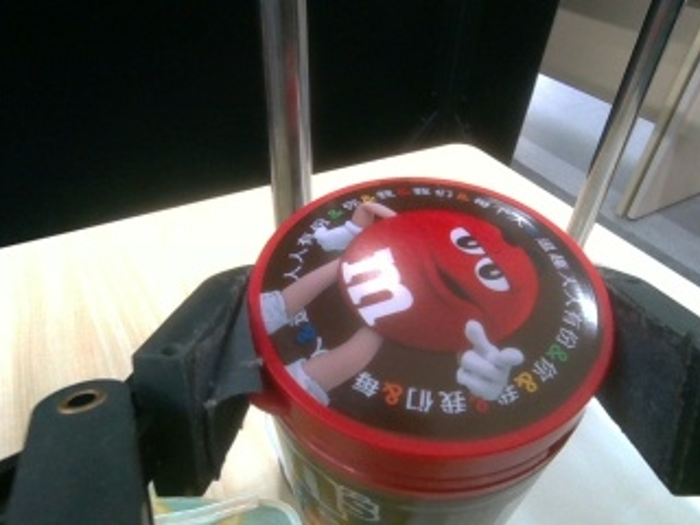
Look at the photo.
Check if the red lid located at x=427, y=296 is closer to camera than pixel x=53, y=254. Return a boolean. True
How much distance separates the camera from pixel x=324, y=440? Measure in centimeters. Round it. Around 7 cm.
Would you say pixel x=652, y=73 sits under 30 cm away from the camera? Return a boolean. True
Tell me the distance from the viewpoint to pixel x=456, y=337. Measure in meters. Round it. Around 0.07 m.
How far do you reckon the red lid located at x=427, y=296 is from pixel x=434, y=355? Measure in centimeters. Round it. Around 1 cm.
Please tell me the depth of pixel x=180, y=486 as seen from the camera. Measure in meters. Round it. Around 0.07 m.
